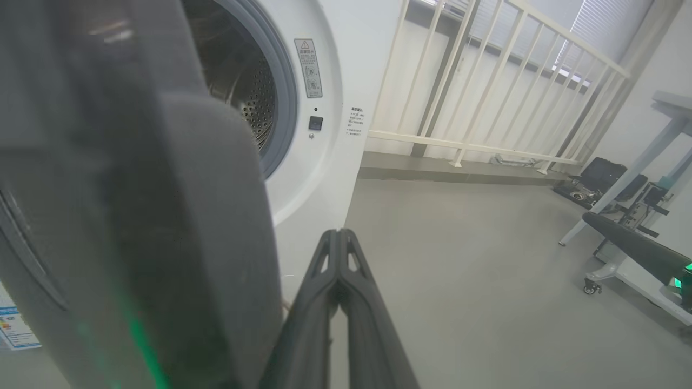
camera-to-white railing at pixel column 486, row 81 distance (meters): 1.6
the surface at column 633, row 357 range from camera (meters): 0.8
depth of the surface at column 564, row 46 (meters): 1.6
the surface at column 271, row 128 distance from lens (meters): 0.4
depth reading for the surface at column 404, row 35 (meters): 1.3
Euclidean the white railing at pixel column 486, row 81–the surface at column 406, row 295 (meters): 1.4
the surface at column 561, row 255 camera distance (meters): 1.2
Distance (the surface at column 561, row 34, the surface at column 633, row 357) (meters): 1.7
